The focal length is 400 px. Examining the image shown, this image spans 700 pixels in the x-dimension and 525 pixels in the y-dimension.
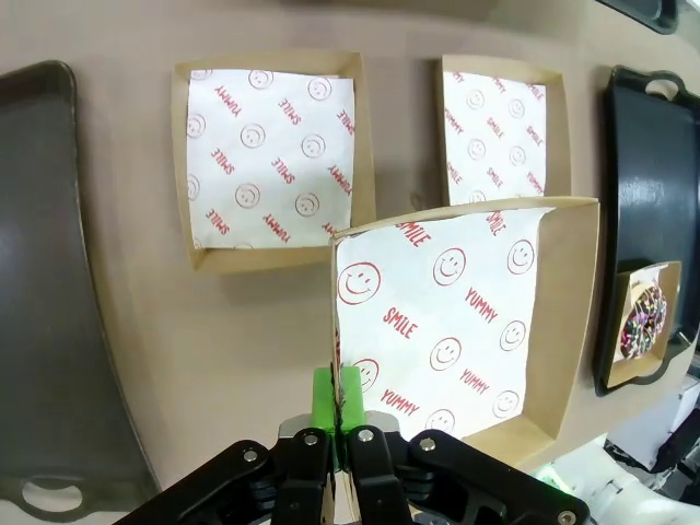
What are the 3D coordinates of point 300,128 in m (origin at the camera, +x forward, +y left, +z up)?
(0.277, 0.036, 0.102)

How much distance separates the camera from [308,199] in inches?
11.47

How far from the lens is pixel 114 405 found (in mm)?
282

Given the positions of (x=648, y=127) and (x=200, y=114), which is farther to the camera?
(x=648, y=127)

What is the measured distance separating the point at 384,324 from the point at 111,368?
0.821ft

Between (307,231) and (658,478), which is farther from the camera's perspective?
(658,478)

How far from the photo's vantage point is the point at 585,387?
1.391ft

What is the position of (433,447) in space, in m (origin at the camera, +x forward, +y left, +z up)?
(0.094, -0.022, -0.047)

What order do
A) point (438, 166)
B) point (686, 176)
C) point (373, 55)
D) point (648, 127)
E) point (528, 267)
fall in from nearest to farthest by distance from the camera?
1. point (528, 267)
2. point (373, 55)
3. point (438, 166)
4. point (648, 127)
5. point (686, 176)

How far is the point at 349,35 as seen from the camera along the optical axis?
0.271 metres

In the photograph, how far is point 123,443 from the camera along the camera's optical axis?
0.955ft

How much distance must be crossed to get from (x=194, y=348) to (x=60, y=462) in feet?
0.662

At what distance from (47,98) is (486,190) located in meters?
0.368

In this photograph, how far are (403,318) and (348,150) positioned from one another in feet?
0.576

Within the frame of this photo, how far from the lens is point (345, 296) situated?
13.8cm

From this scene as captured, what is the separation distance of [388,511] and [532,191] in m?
0.330

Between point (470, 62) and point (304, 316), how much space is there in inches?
9.70

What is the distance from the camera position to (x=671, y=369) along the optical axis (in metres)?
0.489

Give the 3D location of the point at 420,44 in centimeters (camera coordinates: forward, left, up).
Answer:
(28.6, -5.9, 18.3)

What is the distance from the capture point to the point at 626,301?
35.8 centimetres

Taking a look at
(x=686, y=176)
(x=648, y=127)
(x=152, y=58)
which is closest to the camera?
(x=152, y=58)

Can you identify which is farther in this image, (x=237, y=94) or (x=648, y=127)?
(x=648, y=127)

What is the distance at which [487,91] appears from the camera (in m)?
0.305
